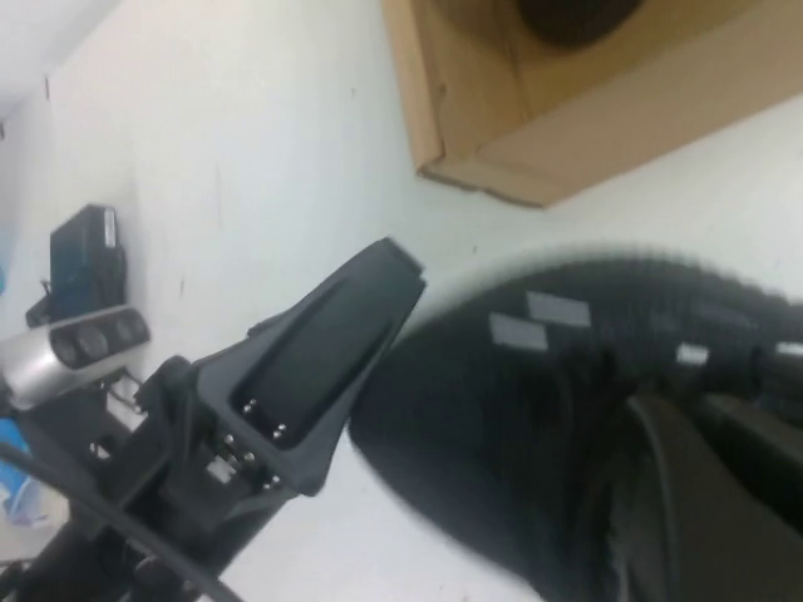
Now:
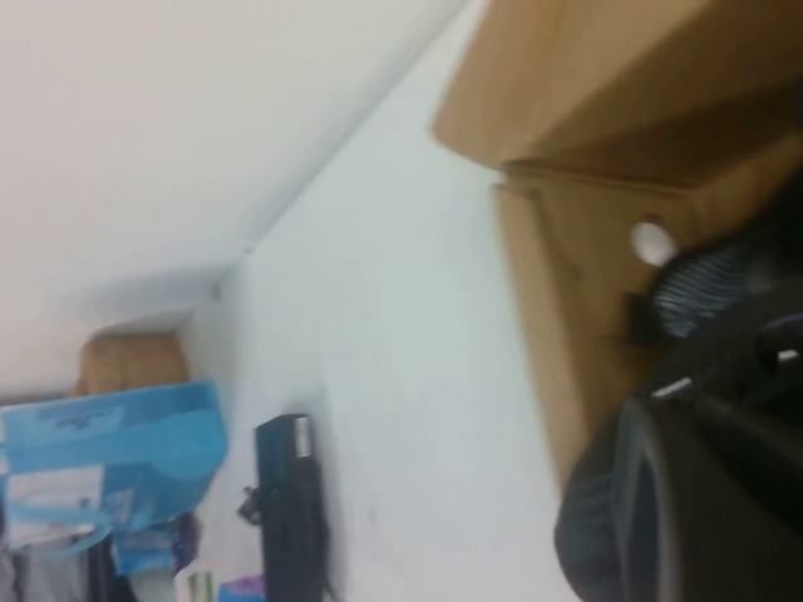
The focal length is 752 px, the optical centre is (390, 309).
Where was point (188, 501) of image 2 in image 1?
out of view
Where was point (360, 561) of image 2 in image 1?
[161, 337]
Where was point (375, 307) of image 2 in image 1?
[200, 94]
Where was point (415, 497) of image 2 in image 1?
[228, 255]
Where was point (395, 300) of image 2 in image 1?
[223, 81]
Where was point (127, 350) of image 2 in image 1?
out of view
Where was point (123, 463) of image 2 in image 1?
out of view
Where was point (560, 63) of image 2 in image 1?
out of view
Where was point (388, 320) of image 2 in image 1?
[213, 102]
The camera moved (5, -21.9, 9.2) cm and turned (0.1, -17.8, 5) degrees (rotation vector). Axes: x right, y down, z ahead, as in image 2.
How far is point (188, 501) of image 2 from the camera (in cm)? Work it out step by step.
Match in image 1: out of view, so can't triangulate
Estimated depth ~ 129.3 cm
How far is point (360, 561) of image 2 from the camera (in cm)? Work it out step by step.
Match in image 1: (161, 337)
Lens distortion: small
Without the rotation = (161, 337) rotated by (-0.1, 17.8, -5) degrees = (404, 346)
Shift in y = 346 - 561 = -215 px
Pixels from centre = 346 - 309 = 37 px
Depth = (focal length * move down - pixels from centre * move ahead) / shift = (752 * (-21.9) - 37 * 9.2) / (-215) = (-16468.8 - 340.4) / (-215) = -16809.2 / (-215) = 78.2 cm
